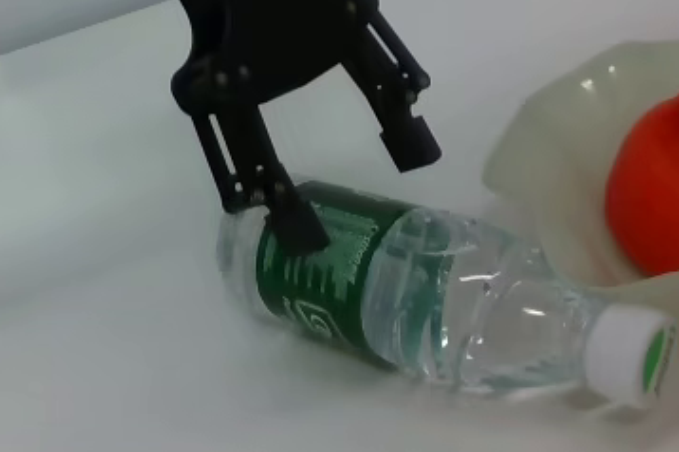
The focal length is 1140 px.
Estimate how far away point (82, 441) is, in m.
0.449
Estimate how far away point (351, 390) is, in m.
0.439
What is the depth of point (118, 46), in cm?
84.0
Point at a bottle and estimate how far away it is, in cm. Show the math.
Pixel: (440, 297)
Opposite edges: (418, 377), (470, 219)
Apparent size = sqrt((470 - 418)^2 + (377 - 219)^2) = 166 px
True size: about 6.0 cm
Depth = focal length * true size / apparent size = 1140 * 6.0 / 166 = 41.2 cm
